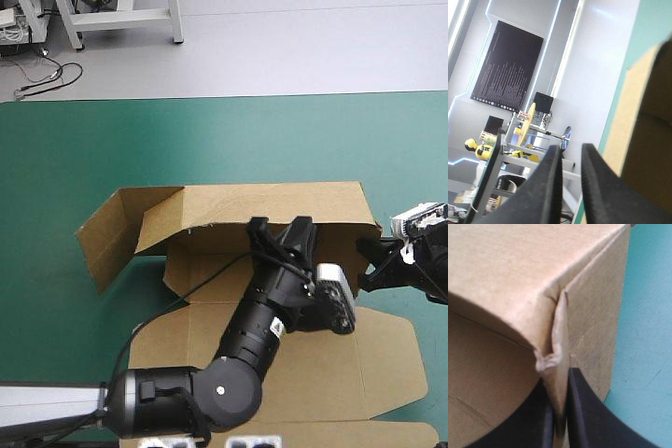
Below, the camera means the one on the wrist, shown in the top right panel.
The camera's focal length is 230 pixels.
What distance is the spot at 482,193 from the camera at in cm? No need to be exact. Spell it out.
one hundred ninety-eight centimetres
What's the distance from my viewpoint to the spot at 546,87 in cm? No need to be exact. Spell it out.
six hundred two centimetres
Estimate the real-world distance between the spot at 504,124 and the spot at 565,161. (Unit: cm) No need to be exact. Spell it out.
three hundred twenty-two centimetres
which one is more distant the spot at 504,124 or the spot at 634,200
the spot at 504,124
